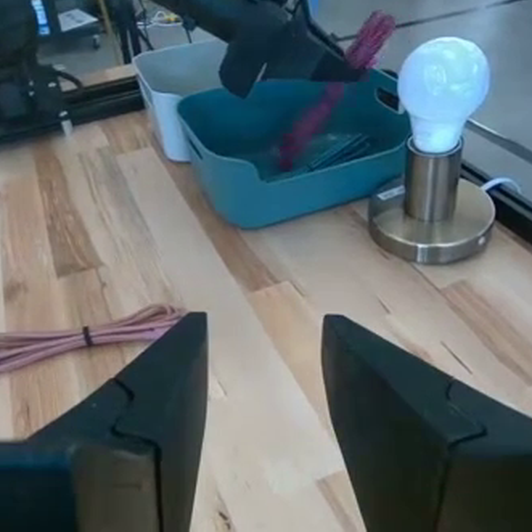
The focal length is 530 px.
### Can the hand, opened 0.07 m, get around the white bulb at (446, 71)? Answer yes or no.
yes

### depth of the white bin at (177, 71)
61.9 cm

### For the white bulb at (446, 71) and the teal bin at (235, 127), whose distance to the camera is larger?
the teal bin

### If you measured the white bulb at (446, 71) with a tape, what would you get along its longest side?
7.7 cm

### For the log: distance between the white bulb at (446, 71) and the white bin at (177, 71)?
35.5 cm

